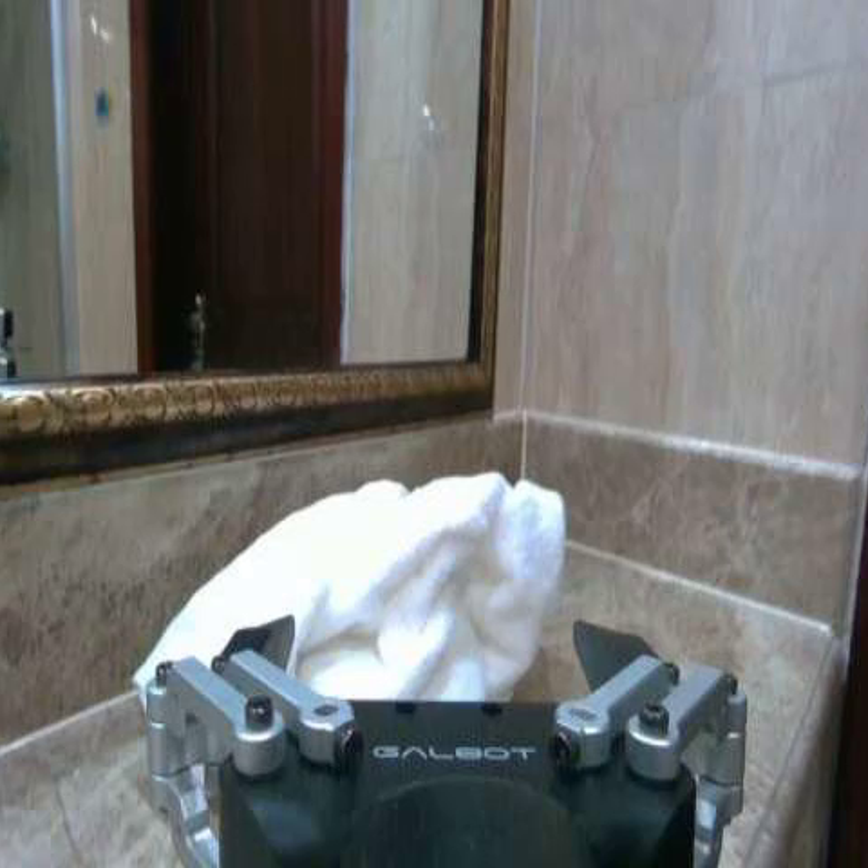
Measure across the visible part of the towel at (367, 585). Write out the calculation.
Actual size ≈ 23.6 cm
Edge pixels: (204, 584), (557, 588)
Apparent size = √((557 - 204)² + (588 - 584)²) = 353 px
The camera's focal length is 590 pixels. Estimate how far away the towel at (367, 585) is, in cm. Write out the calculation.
Distance = focal length × actual size / apparent size = 590 × 23.6 / 353 = 39.4 cm
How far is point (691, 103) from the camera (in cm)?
64.1
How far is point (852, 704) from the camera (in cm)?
55.6
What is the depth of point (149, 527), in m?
0.420
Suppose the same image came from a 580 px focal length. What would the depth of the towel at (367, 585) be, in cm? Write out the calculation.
Distance = focal length × actual size / apparent size = 580 × 23.6 / 353 = 38.8 cm
